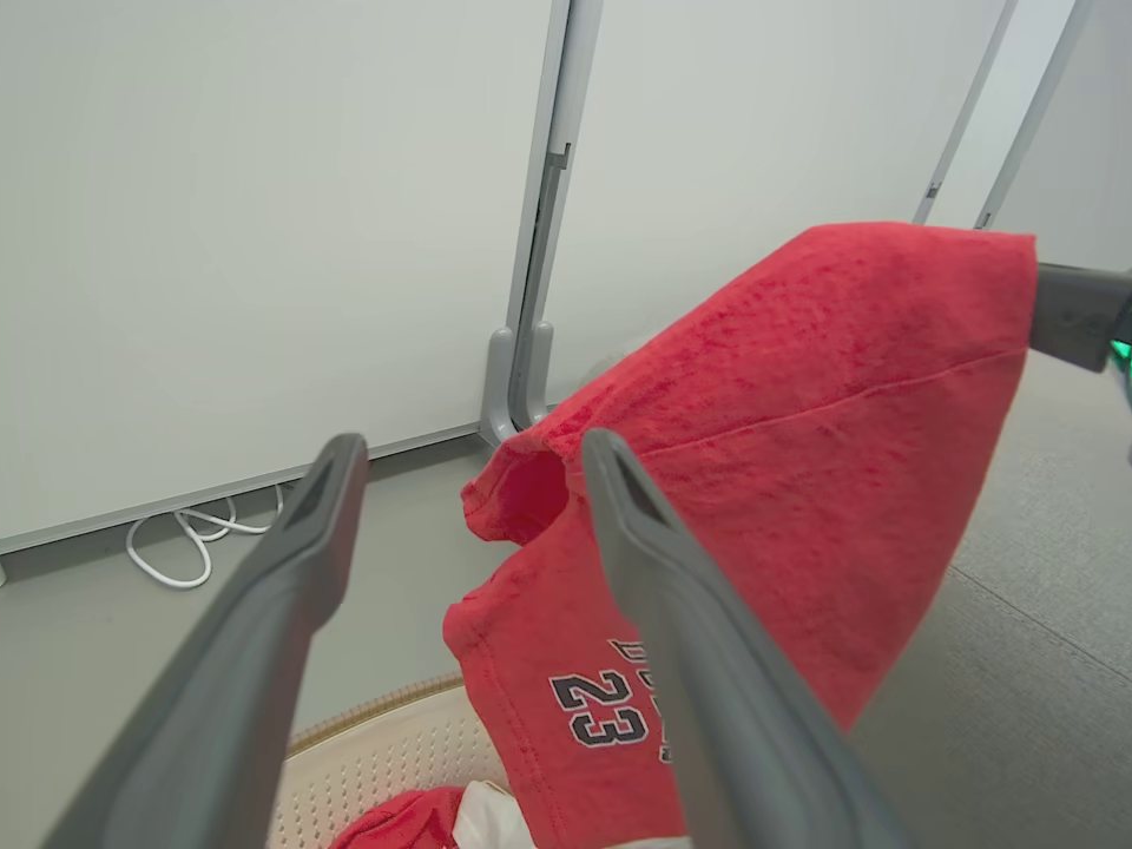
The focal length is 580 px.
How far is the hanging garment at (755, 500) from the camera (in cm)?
19.1
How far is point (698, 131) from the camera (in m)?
0.872
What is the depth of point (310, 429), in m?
0.772
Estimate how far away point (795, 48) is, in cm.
88.2
